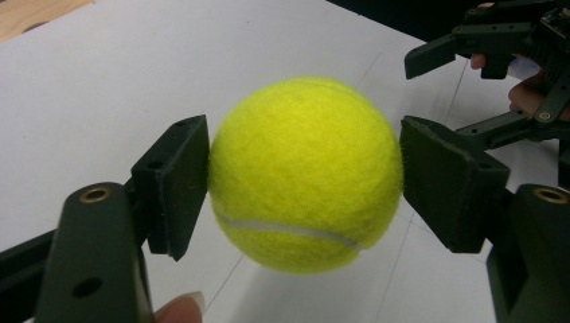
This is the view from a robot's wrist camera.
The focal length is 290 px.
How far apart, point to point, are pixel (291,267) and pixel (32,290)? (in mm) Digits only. 59
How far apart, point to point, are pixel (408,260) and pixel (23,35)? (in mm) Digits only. 394
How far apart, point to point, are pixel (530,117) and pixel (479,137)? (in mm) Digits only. 33
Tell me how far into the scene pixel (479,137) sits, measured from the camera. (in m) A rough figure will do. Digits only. 0.18
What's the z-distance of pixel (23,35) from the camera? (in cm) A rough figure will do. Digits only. 28
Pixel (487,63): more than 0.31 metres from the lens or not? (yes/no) No
